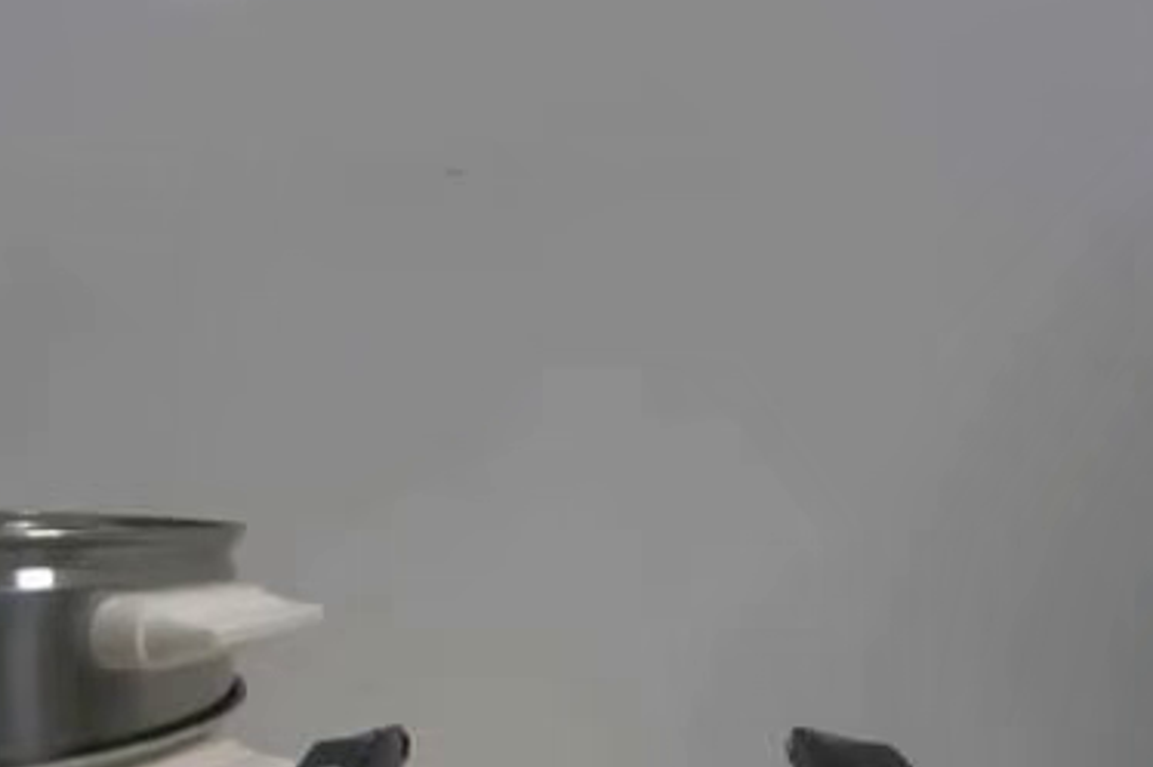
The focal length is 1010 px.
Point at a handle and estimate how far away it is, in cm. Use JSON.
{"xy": [168, 629], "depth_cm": 32.6}
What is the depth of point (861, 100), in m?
0.666
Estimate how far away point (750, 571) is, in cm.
68.4
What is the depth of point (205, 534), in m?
0.391
